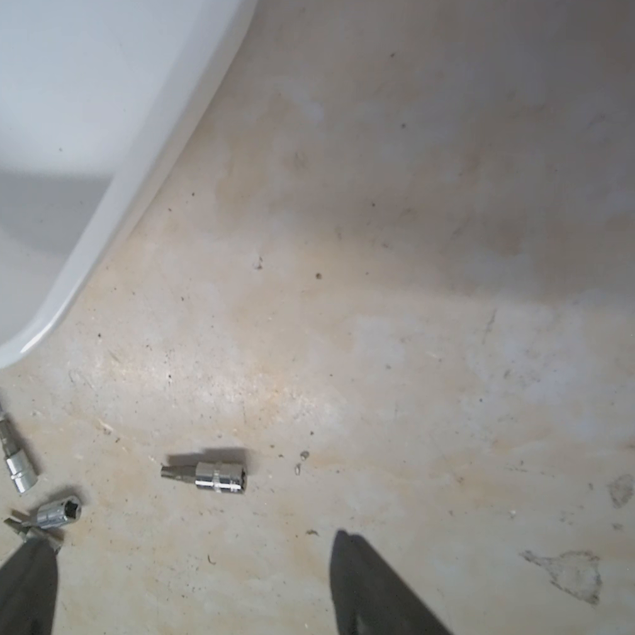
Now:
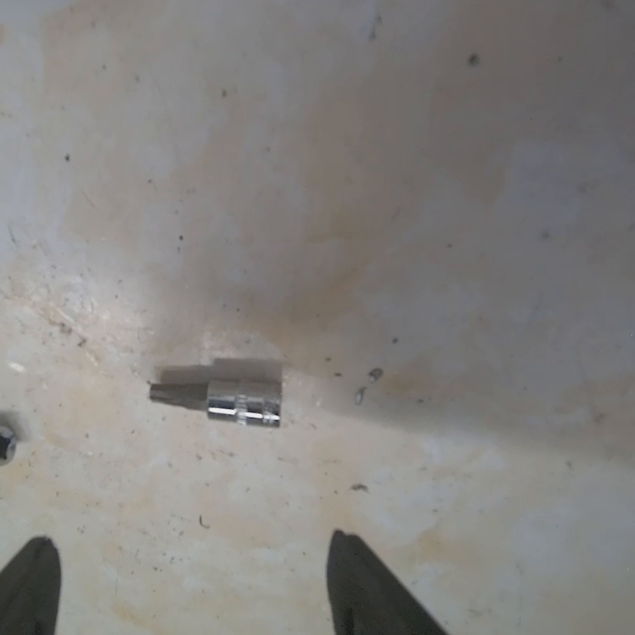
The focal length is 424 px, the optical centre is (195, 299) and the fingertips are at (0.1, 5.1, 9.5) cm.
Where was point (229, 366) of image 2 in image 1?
[211, 452]
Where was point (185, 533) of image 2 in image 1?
[199, 568]
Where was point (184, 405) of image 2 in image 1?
[183, 480]
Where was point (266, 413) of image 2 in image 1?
[232, 485]
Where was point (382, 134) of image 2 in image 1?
[276, 316]
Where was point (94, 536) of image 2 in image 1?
[138, 572]
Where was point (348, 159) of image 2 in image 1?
[260, 330]
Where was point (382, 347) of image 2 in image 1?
[305, 437]
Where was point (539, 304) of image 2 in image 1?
[397, 407]
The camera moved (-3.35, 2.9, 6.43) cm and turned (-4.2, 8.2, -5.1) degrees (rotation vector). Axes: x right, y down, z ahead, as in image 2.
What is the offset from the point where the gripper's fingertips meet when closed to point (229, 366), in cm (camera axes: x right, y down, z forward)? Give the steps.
In image 1: (211, 452)
Lens distortion: small
Corrected for the turn = (211, 452) rotated by (4.2, -8.2, 5.1) degrees = (138, 417)
Shift in x = 138 - 229 = -91 px
Pixels from centre = 138 - 195 = -57 px
Depth = (focal length × move right - pixels from centre × move ahead) / shift = (424 × (-3.35) - (-57) × 6.43) / (-91) = (-1420.4 - (-366.51)) / (-91) = -1053.89 / (-91) = 11.6 cm
Right of the camera = (x - centre x) × depth / focal length = (229 - 195) × 11.6 / 424 = 0.9 cm
Down from the camera = (y - centre y) × depth / focal length = (366 - 299) × 11.6 / 424 = 1.8 cm
From the fingertips = (right, down, depth) - fingertips = (0.9, 1.8, 11.6) - (0.1, 5.1, 9.5) = (0.8, -3.3, 2.1) cm
Between the fingers? no
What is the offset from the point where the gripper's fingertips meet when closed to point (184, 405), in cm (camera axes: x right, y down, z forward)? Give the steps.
In image 1: (183, 480)
Lens distortion: small
Corrected for the turn = (183, 480) rotated by (4.2, -8.2, 5.1) degrees = (108, 443)
Shift in x = 108 - 184 = -76 px
Pixels from centre = 108 - 195 = -87 px
Depth = (focal length × move right - pixels from centre × move ahead) / shift = (424 × (-3.35) - (-87) × 6.43) / (-76) = (-1420.4 - (-559.41)) / (-76) = -860.99 / (-76) = 11.3 cm
Right of the camera ≈ -0.3 cm
Down from the camera ≈ 2.6 cm
From the fingertips = (right, down, depth) - fingertips = (-0.3, 2.6, 11.3) - (0.1, 5.1, 9.5) = (-0.4, -2.5, 1.8) cm
Between the fingers? no
